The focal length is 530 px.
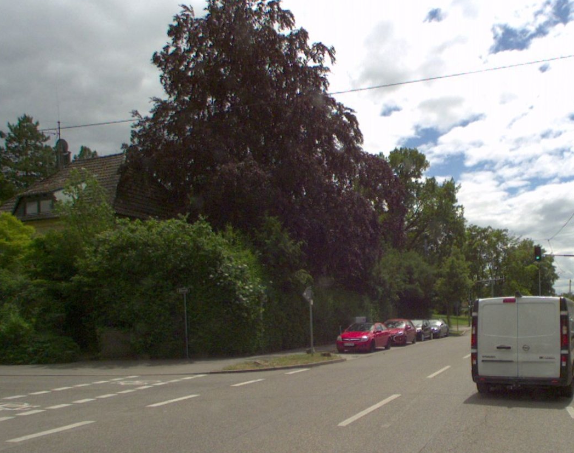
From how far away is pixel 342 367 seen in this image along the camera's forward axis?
16.8 metres

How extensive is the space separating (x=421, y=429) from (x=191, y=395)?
667 centimetres

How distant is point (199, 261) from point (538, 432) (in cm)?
1744

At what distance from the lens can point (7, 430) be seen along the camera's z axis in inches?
352

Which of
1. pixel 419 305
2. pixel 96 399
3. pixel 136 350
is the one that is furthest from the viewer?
pixel 419 305

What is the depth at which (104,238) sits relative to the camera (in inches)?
884

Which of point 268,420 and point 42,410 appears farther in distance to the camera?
point 42,410

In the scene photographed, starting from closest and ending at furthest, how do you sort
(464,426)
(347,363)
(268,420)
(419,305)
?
(464,426) → (268,420) → (347,363) → (419,305)

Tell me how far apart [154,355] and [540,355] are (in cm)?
1632

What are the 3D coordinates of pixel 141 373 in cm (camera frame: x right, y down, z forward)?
(-458, 473, 1771)

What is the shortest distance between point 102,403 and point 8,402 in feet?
7.15

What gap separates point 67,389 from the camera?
14168mm

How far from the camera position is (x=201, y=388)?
13289mm

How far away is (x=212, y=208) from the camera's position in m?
27.5

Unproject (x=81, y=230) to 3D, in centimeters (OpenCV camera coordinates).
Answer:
(-873, 38, 2559)

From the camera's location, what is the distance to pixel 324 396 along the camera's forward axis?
1019 cm

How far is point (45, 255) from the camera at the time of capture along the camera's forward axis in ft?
80.6

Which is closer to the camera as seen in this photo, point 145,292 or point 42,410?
point 42,410

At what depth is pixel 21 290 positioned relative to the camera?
23.7 m

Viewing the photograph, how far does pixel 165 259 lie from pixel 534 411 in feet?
57.8

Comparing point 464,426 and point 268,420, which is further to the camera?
point 268,420

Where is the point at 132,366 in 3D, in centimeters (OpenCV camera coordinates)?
(-534, 496, 1960)

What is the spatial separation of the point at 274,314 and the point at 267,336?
48.9 inches
